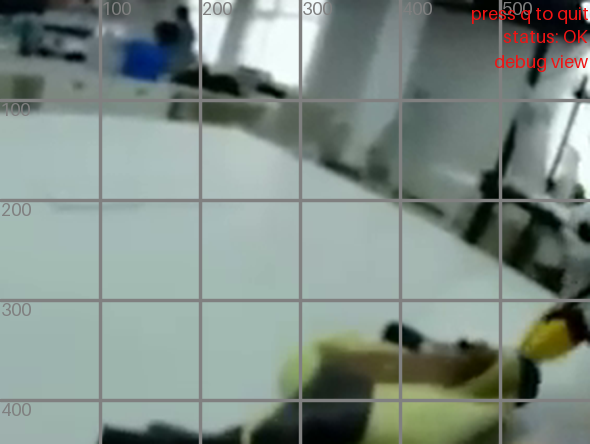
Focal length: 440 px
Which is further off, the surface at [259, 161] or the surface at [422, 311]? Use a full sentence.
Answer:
Comparing the surface at [422, 311] and the surface at [259, 161], the more distant object is the surface at [259, 161].
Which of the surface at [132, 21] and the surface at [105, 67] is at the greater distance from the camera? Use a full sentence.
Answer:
Between the surface at [132, 21] and the surface at [105, 67], the one lying at greater depth is the surface at [132, 21].
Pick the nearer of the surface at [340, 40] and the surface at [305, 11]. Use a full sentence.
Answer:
Depth-wise, of the surface at [340, 40] and the surface at [305, 11], the nearer is the surface at [340, 40].
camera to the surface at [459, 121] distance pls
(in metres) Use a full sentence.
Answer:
The range from the camera to the surface at [459, 121] is 4.51 metres.
